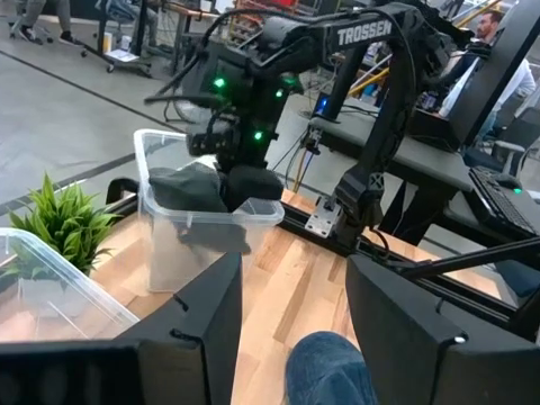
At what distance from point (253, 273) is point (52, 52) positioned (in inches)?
178.87

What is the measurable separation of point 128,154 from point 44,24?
10.186 feet

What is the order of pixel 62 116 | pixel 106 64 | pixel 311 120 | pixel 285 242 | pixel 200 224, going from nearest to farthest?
pixel 200 224 → pixel 285 242 → pixel 311 120 → pixel 62 116 → pixel 106 64

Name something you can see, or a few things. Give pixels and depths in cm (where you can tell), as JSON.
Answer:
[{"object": "clear bin", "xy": [207, 230]}, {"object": "grey hat", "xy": [198, 187], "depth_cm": 47.6}]

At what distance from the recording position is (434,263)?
0.685m

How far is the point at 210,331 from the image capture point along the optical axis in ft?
0.213

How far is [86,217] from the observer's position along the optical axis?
0.393 m

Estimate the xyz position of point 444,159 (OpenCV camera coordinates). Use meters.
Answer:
(0.507, -0.125, 1.058)

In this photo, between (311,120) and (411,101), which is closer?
(411,101)

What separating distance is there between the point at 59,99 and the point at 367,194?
3.227 m

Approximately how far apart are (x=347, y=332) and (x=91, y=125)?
2.838m

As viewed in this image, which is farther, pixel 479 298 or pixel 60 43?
pixel 60 43

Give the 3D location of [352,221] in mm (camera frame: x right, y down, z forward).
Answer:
(161, 36, 712)

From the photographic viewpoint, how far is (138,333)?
2.40 inches

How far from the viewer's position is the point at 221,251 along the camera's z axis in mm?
490

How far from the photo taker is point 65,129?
2.646 metres

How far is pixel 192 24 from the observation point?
14.928 ft

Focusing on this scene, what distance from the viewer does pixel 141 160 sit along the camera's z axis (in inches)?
19.89
